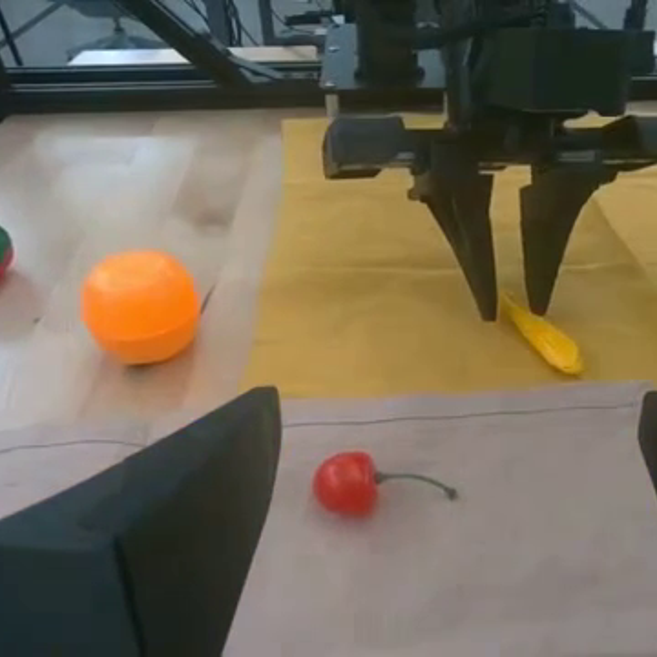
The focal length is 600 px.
[request] How far apart sideways are the gripper tips and the orange ball seen at <139, 294>, and in what direction, in inches? Roughly is fine.
[reply] Left 5 inches
[request] What is the stem seen at <382, 475>'s position relative to the fingertips, in the tool frame, in inches? Roughly is fine.
[reply] Left 1 inch, down 3 inches, forward 4 inches
[request] Along the tool's pointing axis, how far past the tip is the orange ball seen at <139, 294>, in inches? Roughly is fine.
[reply] 6 inches
